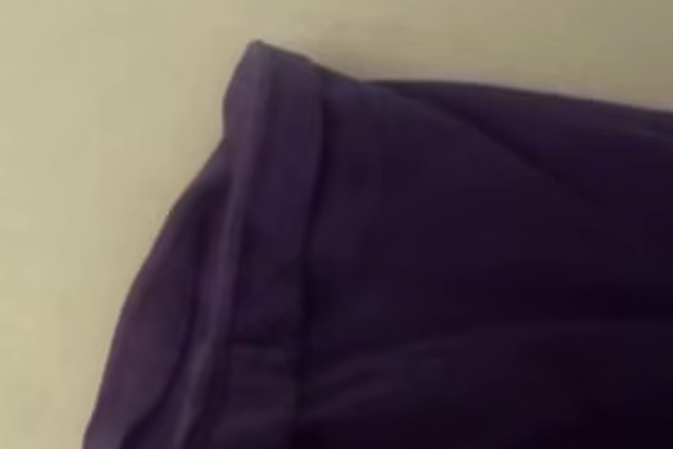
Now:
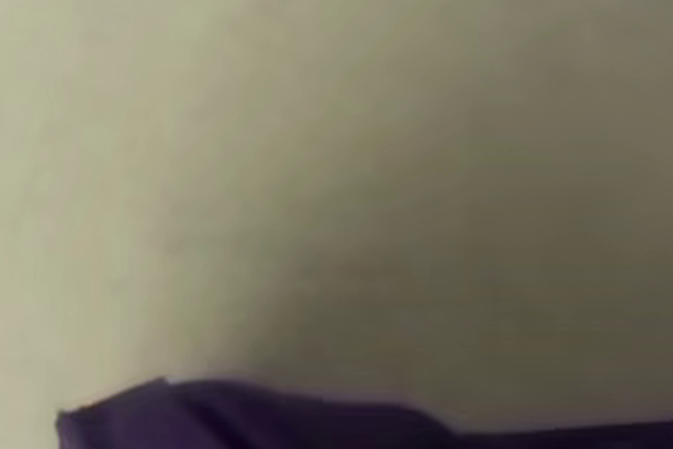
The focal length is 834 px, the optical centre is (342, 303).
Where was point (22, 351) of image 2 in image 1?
[156, 59]
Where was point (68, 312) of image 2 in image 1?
[187, 43]
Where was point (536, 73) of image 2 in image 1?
out of view
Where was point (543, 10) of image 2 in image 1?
out of view
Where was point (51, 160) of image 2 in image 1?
out of view
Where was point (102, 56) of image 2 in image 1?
out of view
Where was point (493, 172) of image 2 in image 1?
out of view
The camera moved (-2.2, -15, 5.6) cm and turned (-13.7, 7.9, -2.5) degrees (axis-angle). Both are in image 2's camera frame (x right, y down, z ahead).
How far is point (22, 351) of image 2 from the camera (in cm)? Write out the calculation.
Match in image 1: (156, 59)
Lens distortion: too large to triangulate
Depth ≈ 16.5 cm
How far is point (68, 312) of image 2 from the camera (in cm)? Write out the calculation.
Match in image 1: (187, 43)
Lens distortion: too large to triangulate
Depth ≈ 17.0 cm
